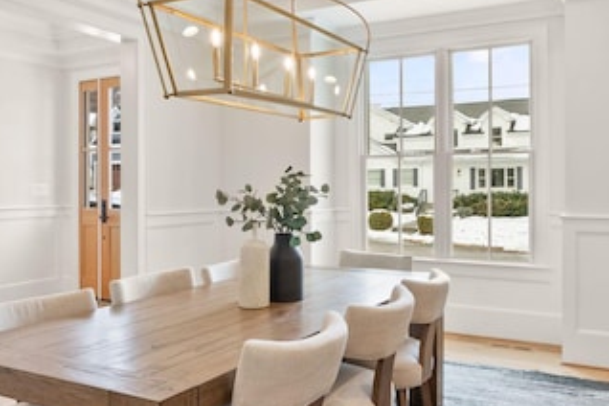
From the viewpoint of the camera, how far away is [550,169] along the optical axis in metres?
4.76

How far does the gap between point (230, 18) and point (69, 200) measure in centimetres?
538

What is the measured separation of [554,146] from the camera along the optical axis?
4695mm

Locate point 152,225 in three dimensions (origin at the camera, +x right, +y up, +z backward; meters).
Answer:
(-1.30, -0.19, -5.15)

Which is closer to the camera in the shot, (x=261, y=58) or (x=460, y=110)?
(x=261, y=58)

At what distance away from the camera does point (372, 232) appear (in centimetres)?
554

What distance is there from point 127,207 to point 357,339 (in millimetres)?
3461

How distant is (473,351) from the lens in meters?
4.48

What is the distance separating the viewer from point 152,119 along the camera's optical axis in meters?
5.11

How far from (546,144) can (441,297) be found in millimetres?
2620

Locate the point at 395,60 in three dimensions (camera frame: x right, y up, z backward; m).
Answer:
(0.83, 1.30, -5.40)

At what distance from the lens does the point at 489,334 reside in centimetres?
492

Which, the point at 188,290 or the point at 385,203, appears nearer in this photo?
the point at 188,290

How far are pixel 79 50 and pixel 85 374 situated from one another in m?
5.62

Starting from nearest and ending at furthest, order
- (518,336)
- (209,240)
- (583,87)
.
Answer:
(583,87), (518,336), (209,240)

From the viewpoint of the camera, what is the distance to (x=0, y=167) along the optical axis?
20.3 ft

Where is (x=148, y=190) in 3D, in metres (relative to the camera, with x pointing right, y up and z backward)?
(-1.33, 0.11, -5.11)

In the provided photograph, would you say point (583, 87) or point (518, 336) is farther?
point (518, 336)

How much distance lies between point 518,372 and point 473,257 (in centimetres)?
133

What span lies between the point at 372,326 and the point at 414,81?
3671 millimetres

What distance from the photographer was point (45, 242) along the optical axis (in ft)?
21.9

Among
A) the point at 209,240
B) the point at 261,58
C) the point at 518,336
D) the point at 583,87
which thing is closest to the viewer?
the point at 261,58

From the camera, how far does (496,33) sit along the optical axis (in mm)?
4876
